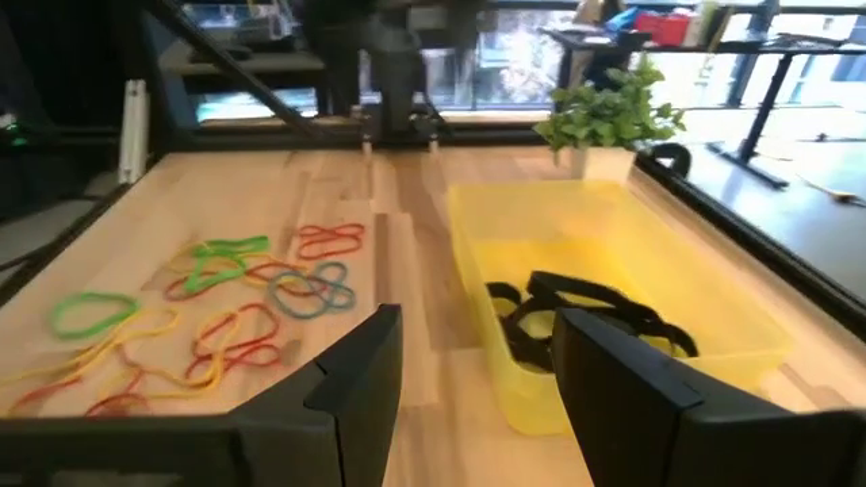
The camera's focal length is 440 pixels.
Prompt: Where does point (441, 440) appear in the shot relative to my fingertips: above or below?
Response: below

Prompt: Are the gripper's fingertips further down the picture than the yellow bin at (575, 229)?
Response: yes

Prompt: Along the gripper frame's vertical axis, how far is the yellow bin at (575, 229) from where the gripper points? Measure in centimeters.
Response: down by 10.0

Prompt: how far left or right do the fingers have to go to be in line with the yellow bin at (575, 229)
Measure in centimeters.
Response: right by 13.9

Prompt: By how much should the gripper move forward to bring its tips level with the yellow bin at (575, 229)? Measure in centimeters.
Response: 36.7

